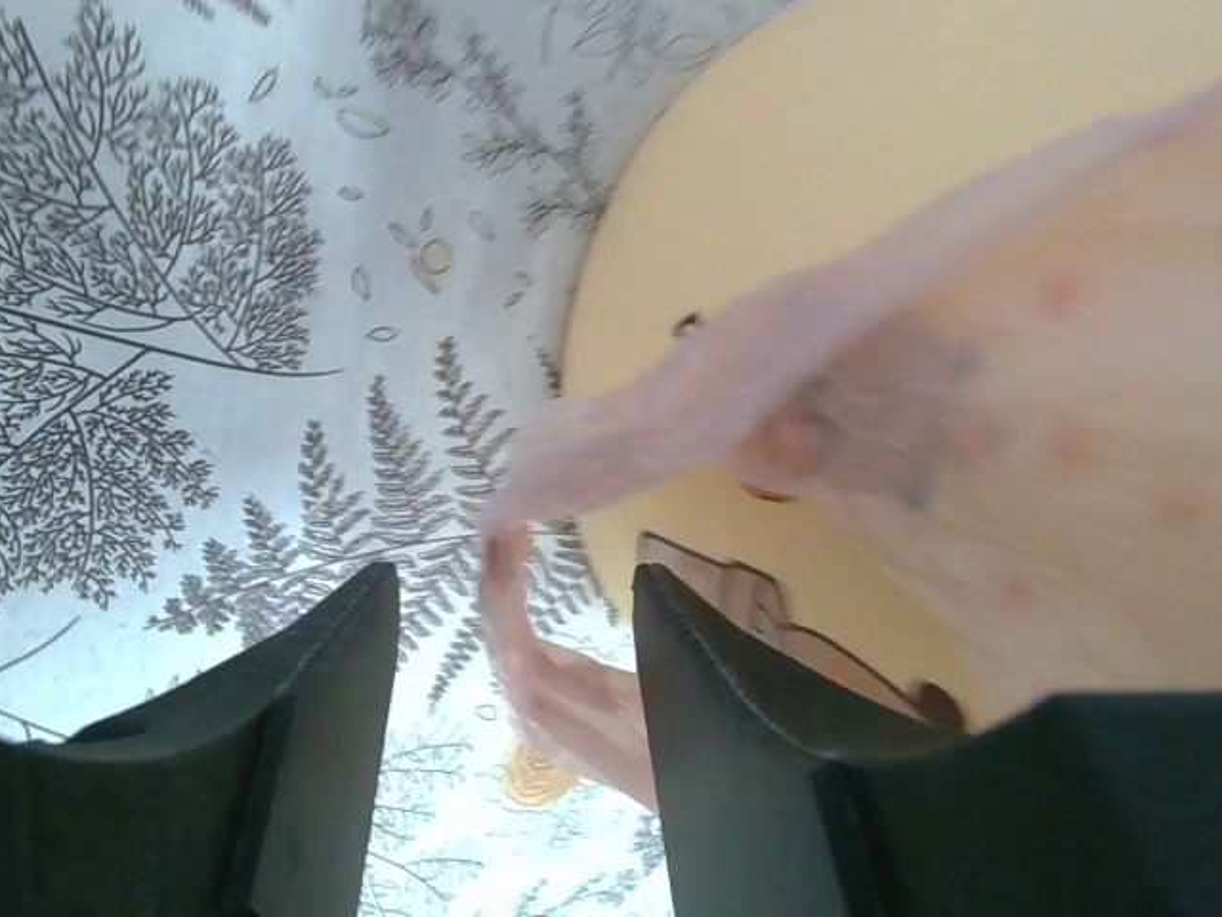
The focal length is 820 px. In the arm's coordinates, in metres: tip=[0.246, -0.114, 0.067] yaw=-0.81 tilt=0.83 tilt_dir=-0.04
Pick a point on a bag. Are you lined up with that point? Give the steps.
Bag: at (1024, 362)
Going straight down, the gripper lands at: (373, 484)
Offset right in the picture ≈ 0.032 m
Offset up in the picture ≈ 0.045 m
Picture right, in the arm's axes = (cos(yaw), sin(yaw)) = (cos(-0.81), sin(-0.81)) = (0.689, -0.724)
Picture up, in the arm's axes = (-sin(yaw), cos(yaw)) = (0.724, 0.689)
Move = offset right · picture right + offset up · picture up = 0.032 · (0.689, -0.724) + 0.045 · (0.724, 0.689) = (0.055, 0.008) m
Target = tip + move = (0.246, -0.114) + (0.055, 0.008) = (0.301, -0.106) m
Distance to move = √(0.055² + 0.008²) = 0.056 m
Lined up (within 0.02 m)? 0.056 ≥ 0.02, so no
